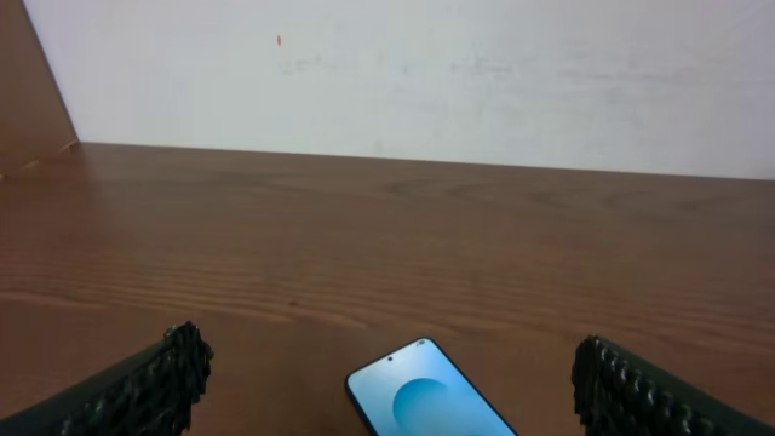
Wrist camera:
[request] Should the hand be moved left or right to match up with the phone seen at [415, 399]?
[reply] right
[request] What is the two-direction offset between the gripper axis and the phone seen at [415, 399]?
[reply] 18 mm right, then 148 mm down
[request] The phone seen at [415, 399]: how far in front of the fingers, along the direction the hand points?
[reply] approx. 109 mm
